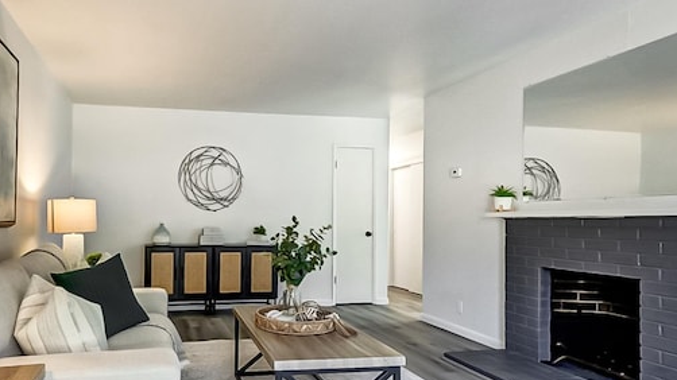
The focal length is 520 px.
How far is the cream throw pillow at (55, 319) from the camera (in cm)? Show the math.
Edge pixels: (15, 326), (104, 326)
Real size: about 33.5 cm
Apparent size = 104 - 15 = 89 px
Distance from the camera = focal length * real size / apparent size = 520 * 33.5 / 89 = 195.7 cm
